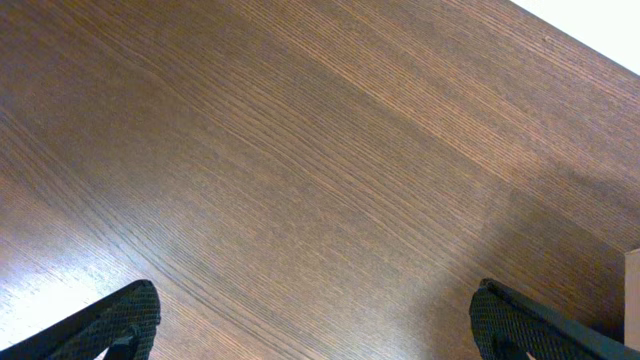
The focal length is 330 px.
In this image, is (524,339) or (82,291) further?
(82,291)

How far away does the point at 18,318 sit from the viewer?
1.112 ft

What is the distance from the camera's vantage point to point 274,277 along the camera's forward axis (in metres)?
0.326

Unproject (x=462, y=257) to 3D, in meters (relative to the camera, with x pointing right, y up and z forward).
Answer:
(0.138, -0.075, 0.317)

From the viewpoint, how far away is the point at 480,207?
317 millimetres

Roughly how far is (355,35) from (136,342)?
1.051 ft

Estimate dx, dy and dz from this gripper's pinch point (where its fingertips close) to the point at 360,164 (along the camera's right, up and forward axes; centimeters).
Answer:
(4.0, 5.0, 22.9)

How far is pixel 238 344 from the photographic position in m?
0.326

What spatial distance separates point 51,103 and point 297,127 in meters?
0.266

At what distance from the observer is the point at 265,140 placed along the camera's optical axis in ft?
1.082

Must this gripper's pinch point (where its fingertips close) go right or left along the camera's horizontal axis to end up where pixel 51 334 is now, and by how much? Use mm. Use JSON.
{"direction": "left", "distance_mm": 51}

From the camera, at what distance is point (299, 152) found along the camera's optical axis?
0.328m

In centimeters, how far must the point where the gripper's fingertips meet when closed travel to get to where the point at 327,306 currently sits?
24.5

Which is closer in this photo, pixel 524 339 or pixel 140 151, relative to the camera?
pixel 524 339

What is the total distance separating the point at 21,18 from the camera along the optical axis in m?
0.347

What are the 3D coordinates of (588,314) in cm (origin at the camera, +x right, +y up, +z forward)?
(25.7, -12.8, 30.9)

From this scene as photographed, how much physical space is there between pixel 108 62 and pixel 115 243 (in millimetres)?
191

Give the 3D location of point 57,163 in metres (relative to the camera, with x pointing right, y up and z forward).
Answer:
(-0.280, 0.019, 0.341)

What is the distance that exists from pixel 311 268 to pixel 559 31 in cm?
34.0

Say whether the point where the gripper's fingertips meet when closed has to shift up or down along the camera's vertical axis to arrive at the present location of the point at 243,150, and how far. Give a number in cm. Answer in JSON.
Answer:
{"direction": "up", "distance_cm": 6.5}

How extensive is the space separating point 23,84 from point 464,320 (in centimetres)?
51.9

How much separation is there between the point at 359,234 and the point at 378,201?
0.038 meters

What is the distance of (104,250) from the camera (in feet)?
1.101

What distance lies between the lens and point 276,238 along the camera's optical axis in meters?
0.327

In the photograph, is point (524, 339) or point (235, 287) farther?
point (235, 287)
